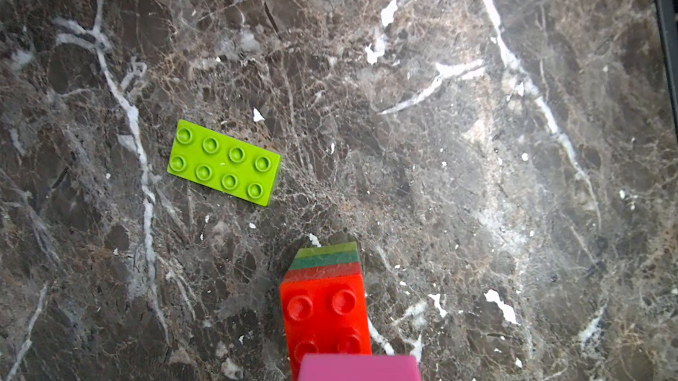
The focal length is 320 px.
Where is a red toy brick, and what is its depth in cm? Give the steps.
Location: (323, 301)
Edges: (285, 328), (366, 316)
Size in pixels = sqrt((366 - 285)**2 + (328 - 316)**2) = 82 px
True size ~ 3.1 cm
Depth = focal length * true size / size in pixels = 320 * 3.1 / 82 = 12.1 cm
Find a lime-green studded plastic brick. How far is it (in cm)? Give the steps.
Location: (211, 159)
Edges: (173, 145), (274, 181)
Size in pixels = sqrt((274 - 173)**2 + (181 - 145)**2) = 107 px
True size ~ 6.4 cm
Depth = focal length * true size / size in pixels = 320 * 6.4 / 107 = 19.1 cm
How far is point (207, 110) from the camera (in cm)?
20.3
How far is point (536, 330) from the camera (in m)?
0.229
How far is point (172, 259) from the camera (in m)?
0.216
